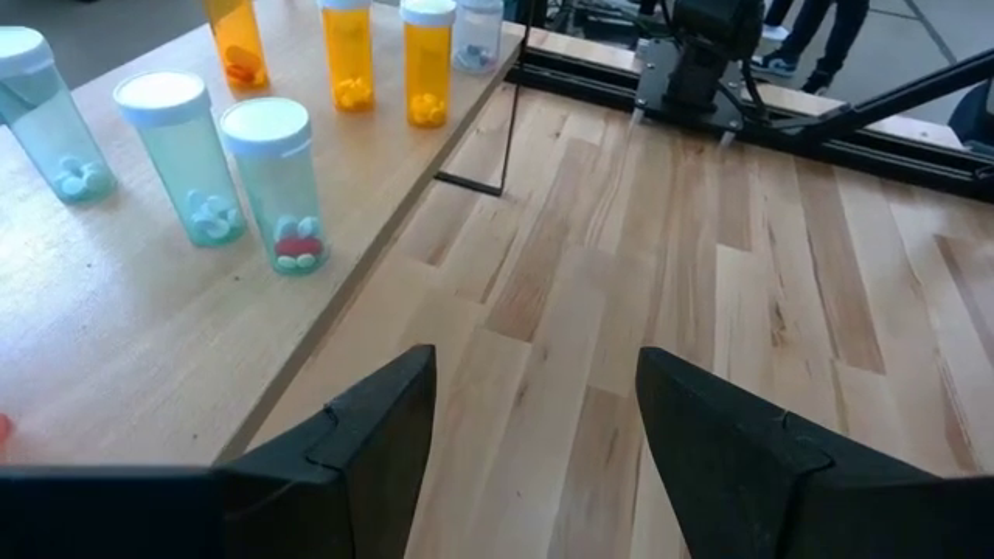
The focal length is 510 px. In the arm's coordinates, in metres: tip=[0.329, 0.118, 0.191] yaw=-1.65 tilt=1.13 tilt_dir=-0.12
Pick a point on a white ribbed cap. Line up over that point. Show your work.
White ribbed cap: pixel (25, 52)
Where the gripper would land: below the image
Offset right in the image ≈ -0.174 m
Offset up in the image ≈ 0.113 m
Image right, in the arm's axes = (cos(yaw), sin(yaw)) = (cos(-1.65), sin(-1.65)) = (-0.079, -0.997)
Image up, in the arm's axes = (-sin(yaw), cos(yaw)) = (0.997, -0.079)
Move = offset right × image right + offset up × image up = -0.174 × (-0.079, -0.997) + 0.113 × (0.997, -0.079) = (0.126, 0.165) m
Goal = tip + move = (0.329, 0.118) + (0.126, 0.165) = (0.455, 0.283) m
Length of the move = √(0.126² + 0.165²) = 0.208 m
Lined up already (within 0.02 m)? 0.208 ≥ 0.02, so no
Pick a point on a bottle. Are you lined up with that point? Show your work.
Bottle: pixel (163, 98)
Where the gripper would land: below the image
Offset right in the image ≈ -0.120 m
Offset up in the image ≈ 0.091 m
Image right, in the arm's axes = (cos(yaw), sin(yaw)) = (cos(-1.65), sin(-1.65)) = (-0.079, -0.997)
Image up, in the arm's axes = (-sin(yaw), cos(yaw)) = (0.997, -0.079)
Move = offset right × image right + offset up × image up = -0.120 × (-0.079, -0.997) + 0.091 × (0.997, -0.079) = (0.100, 0.112) m
Goal = tip + move = (0.329, 0.118) + (0.100, 0.112) = (0.429, 0.230) m
Length of the move = √(0.100² + 0.112²) = 0.150 m
Lined up (within 0.02 m)? 0.150 ≥ 0.02, so no
